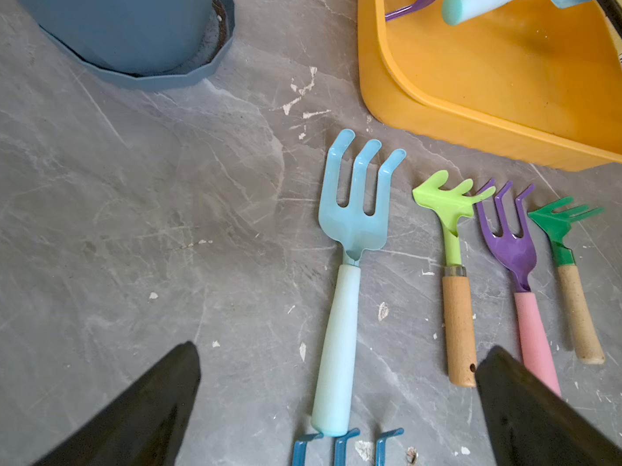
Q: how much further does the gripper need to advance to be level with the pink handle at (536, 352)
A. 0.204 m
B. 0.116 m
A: B
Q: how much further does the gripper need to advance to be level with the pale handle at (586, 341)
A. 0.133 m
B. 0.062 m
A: A
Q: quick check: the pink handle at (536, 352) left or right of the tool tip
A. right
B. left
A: A
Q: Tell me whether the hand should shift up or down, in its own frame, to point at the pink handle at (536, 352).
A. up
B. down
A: B
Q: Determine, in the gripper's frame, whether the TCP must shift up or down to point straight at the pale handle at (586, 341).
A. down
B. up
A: A
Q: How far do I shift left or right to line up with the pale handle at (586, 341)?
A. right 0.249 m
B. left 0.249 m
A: A
